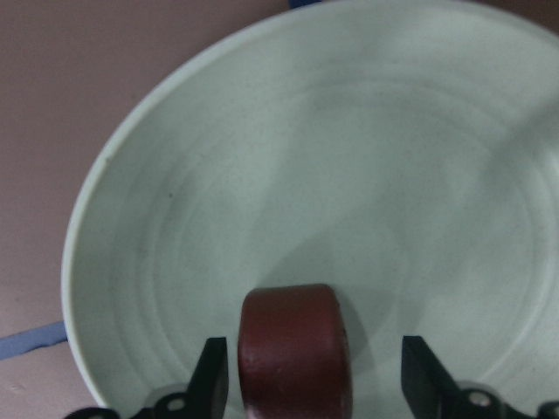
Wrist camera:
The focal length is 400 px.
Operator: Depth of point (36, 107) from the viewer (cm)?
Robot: 13.0 centimetres
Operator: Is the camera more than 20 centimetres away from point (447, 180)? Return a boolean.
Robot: False
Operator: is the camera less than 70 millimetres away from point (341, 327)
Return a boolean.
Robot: False
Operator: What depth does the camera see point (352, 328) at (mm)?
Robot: 164 millimetres
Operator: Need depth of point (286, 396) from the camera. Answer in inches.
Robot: 5.0 inches
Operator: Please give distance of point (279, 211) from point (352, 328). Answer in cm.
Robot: 6.0 centimetres
